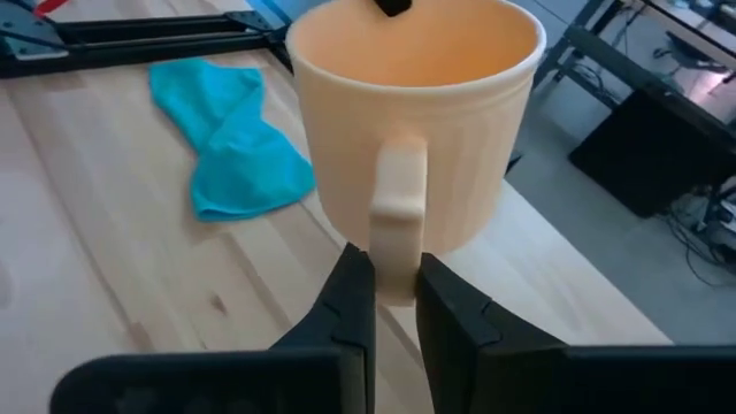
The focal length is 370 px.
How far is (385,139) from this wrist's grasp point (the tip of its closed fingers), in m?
0.04

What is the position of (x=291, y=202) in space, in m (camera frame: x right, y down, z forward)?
(-0.090, -0.004, 0.455)

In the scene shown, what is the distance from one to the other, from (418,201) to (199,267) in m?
0.34

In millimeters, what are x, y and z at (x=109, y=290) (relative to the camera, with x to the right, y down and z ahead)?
(-228, 75, 330)

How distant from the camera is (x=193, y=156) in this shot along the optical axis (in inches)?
17.69

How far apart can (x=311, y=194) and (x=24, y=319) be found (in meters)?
0.29

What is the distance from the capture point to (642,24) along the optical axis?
2460 mm

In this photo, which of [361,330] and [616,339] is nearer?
[361,330]

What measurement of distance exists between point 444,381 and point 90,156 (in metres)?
0.47

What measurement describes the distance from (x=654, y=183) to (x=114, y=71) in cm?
259.8

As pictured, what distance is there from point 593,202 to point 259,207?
7.693 feet

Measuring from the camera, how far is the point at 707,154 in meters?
1.93

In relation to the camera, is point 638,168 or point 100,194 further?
point 638,168

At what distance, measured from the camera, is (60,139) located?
407mm

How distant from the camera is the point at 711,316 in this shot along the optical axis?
191.2cm

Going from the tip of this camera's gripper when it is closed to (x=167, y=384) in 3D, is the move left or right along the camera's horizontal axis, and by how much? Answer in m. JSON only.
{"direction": "left", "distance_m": 0.029}

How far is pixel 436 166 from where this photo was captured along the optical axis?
0.393 feet

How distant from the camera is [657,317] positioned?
5.867 feet

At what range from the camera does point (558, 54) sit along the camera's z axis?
9.393ft

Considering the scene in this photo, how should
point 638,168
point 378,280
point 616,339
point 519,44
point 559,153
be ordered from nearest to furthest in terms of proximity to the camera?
point 378,280, point 519,44, point 616,339, point 638,168, point 559,153

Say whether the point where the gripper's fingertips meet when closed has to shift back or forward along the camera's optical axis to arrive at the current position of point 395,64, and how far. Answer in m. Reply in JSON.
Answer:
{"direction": "forward", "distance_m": 0.060}

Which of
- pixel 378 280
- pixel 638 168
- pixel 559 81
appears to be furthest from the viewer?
pixel 559 81

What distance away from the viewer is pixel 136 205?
38.8 cm

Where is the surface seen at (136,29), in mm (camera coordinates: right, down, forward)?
(-329, -253, 533)

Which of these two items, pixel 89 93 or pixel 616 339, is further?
pixel 89 93

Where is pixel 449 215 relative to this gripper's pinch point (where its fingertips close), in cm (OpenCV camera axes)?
(2.0, -1.5, 2.8)

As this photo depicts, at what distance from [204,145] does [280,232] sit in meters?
0.14
